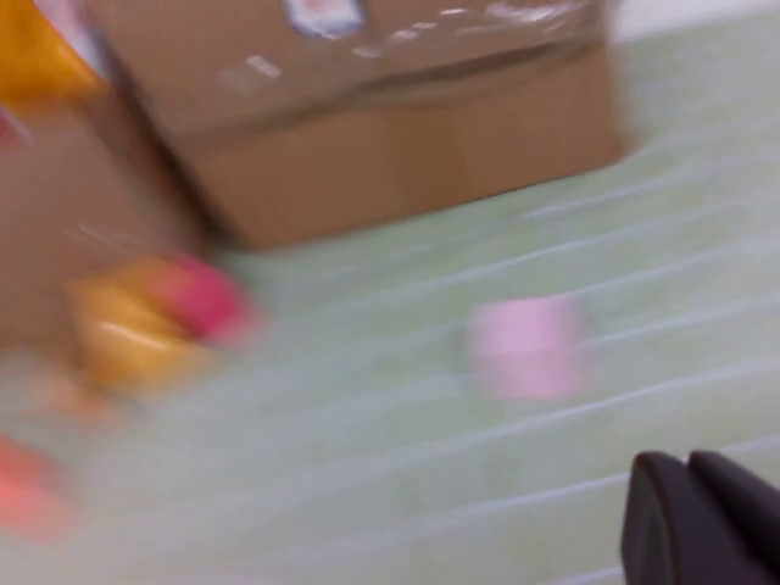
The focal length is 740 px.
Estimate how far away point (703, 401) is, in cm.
32.5
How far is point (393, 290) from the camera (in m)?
0.444
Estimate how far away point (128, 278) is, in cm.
47.6
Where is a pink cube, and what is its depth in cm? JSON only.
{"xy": [527, 345], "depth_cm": 33.4}
